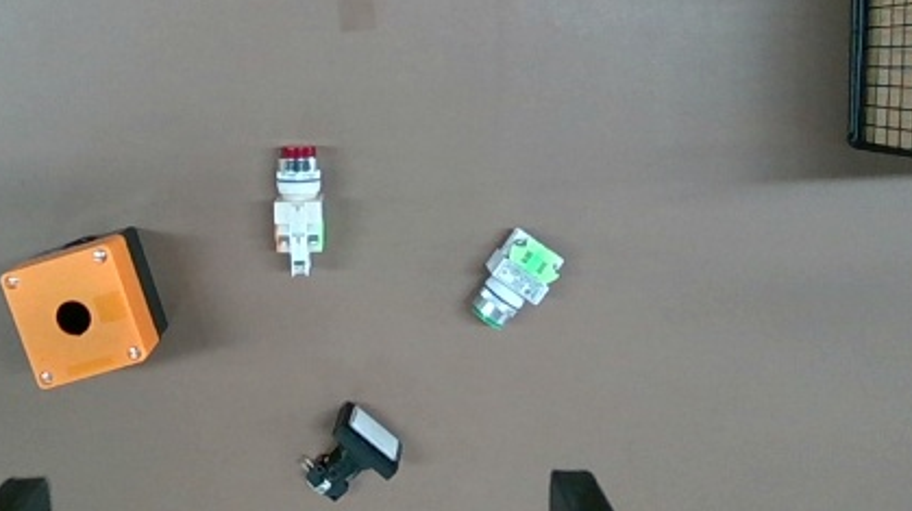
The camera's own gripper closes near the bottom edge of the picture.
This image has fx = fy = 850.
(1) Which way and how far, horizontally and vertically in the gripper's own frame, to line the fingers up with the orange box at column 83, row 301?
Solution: Move 15.9 centimeters left and 4.6 centimeters down.
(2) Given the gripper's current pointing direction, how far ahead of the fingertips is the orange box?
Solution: Estimated 34.7 centimeters.
